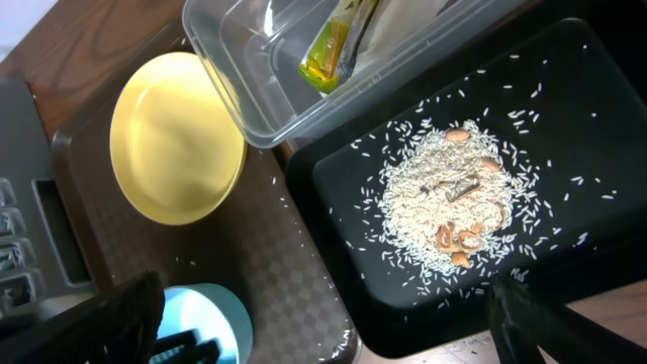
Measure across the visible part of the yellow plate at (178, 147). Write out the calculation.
True size ≈ 18.1 cm
Edges: (133, 76), (209, 212)
Size in the image = √((209 - 133)² + (212 - 76)²) = 156 px
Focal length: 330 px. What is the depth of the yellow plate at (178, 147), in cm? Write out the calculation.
Distance from the camera = focal length · true size / size in the image = 330 · 18.1 / 156 = 38.3 cm
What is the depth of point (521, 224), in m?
0.25
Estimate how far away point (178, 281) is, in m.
0.38
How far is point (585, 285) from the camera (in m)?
0.23
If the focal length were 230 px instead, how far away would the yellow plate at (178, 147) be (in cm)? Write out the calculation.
Distance from the camera = focal length · true size / size in the image = 230 · 18.1 / 156 = 26.7 cm
